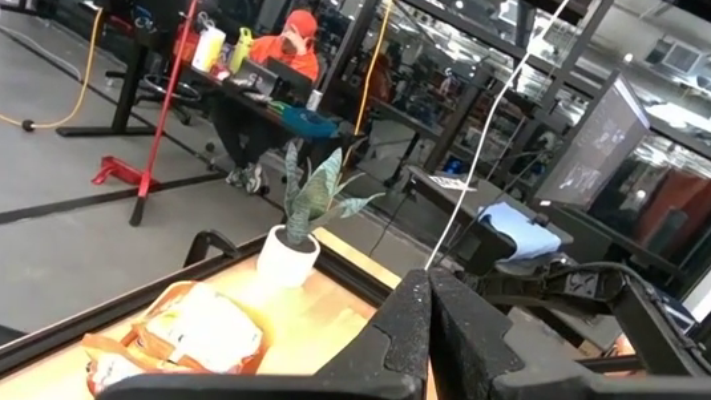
farther from lens, the point at (19, 299) or the point at (290, 303) = The point at (19, 299).
the point at (51, 203) distance from viewpoint = 1.98 metres.
measured distance the point at (17, 384) to the point at (566, 95) = 3.44 metres.
closer one (the point at (15, 137), the point at (278, 16)) = The point at (15, 137).
distance from camera to the point at (17, 384) = 0.43 metres.
